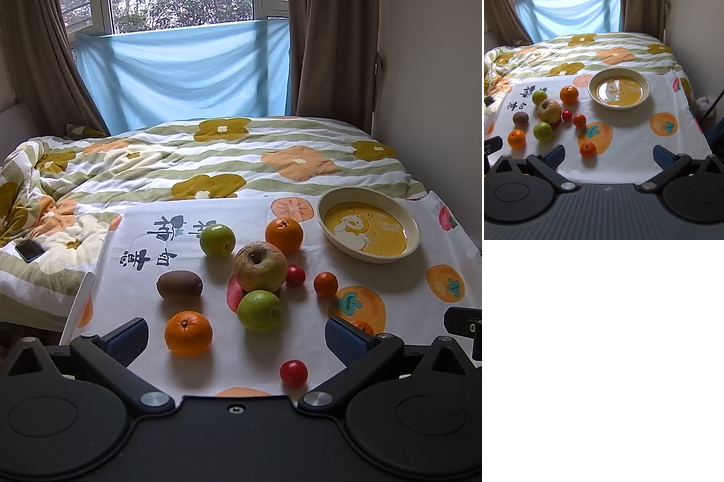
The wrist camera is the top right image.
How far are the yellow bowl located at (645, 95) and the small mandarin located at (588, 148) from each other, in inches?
approx. 9.4 in
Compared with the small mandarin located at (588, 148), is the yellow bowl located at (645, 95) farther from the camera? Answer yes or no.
yes
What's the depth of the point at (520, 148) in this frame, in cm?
approx. 34.5 cm
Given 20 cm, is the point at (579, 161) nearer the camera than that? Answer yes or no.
no
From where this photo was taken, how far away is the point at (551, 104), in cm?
approx. 35.5 cm
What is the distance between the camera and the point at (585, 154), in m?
approx. 0.313 m
